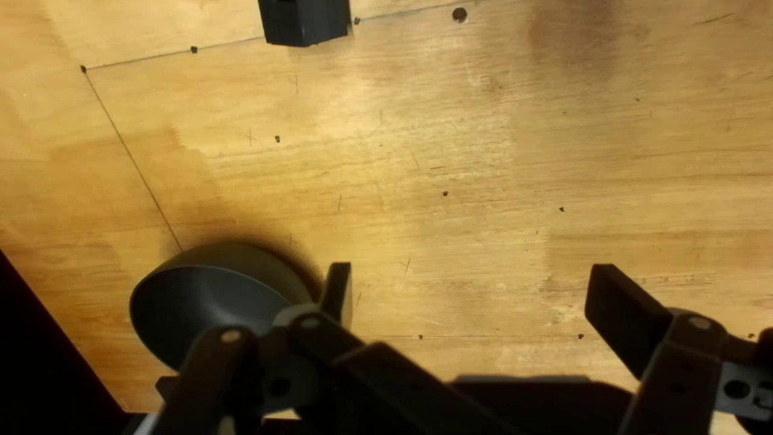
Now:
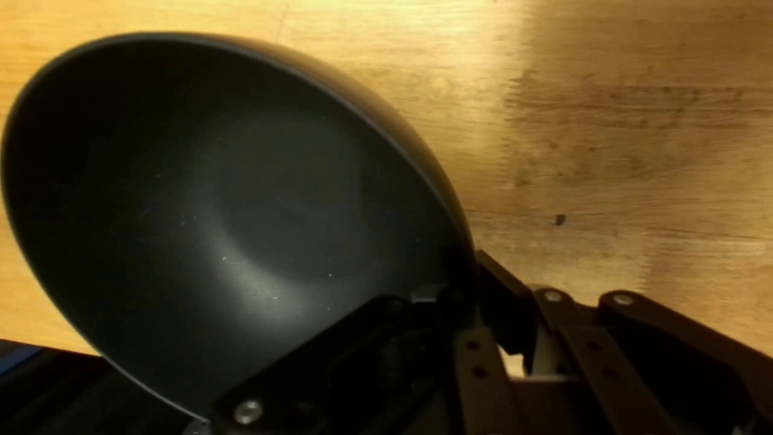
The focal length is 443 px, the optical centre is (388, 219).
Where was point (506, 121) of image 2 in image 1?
[542, 297]
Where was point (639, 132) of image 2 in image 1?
hidden
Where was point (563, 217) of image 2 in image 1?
[582, 335]
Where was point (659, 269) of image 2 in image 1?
hidden
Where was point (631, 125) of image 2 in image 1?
hidden
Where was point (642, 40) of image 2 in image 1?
[610, 260]
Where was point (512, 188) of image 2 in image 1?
[550, 325]
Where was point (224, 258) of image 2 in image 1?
hidden
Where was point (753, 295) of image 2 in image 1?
hidden
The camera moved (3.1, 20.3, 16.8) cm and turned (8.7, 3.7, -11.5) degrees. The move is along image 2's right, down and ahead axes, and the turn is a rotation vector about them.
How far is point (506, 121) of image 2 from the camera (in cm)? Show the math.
Match in image 1: (542, 297)
Lens distortion: small
With the camera's turn undone = (542, 297) rotated by (-8.7, -3.7, 11.5) degrees = (491, 394)
Parallax in y = 394 - 121 = 273 px
Pixels from centre = 394 - 219 = 175 px
Depth = (focal length × move down - pixels from centre × move ahead) / parallax = (443 × 20.3 - 175 × 16.8) / 273 = (8992.9 - 2940) / 273 = 6052.9 / 273 = 22.2 cm
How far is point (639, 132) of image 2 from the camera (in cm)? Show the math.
Match in image 1: hidden, so can't triangulate
Estimated depth ≈ 21.1 cm
